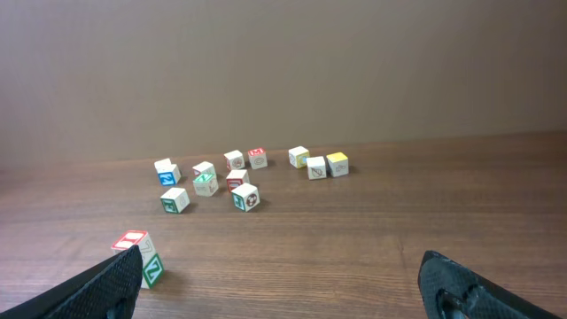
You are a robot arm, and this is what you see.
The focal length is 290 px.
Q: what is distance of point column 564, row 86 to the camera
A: about 52.2 cm
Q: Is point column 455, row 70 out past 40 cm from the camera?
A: yes
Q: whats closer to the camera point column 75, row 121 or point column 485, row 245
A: point column 485, row 245
